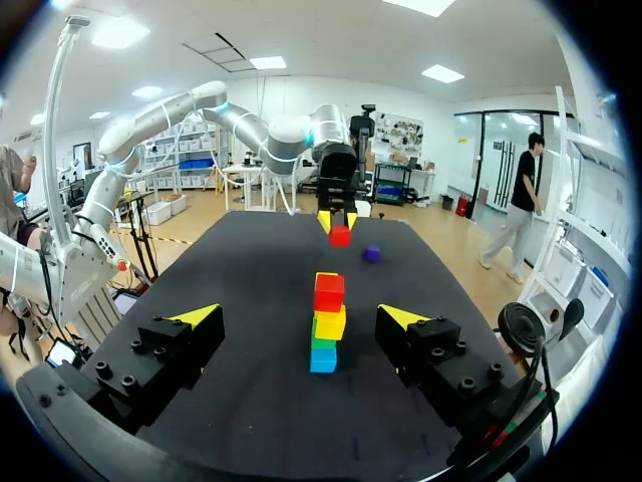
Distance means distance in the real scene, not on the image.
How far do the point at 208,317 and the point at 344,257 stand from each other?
44.0 centimetres

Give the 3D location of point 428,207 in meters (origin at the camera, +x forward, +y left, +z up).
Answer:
(3.957, -2.580, 0.565)

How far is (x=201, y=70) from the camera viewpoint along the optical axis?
281.2cm

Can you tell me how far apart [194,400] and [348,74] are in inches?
189.03

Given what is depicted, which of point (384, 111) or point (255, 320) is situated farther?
point (384, 111)

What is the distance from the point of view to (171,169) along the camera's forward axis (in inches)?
119.26

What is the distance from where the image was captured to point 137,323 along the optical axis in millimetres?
247

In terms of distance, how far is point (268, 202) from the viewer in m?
3.06

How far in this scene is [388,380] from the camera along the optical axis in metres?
0.21

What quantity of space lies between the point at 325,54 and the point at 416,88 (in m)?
2.23

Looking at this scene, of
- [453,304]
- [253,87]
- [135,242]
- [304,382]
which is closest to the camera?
[304,382]

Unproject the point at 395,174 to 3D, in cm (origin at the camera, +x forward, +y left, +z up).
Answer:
(413.7, -189.1, 127.7)

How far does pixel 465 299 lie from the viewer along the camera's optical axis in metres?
0.35

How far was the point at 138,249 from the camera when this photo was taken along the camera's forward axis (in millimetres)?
1274

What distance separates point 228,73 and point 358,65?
259.6cm

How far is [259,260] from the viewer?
471 millimetres

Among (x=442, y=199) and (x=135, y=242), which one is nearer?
(x=135, y=242)
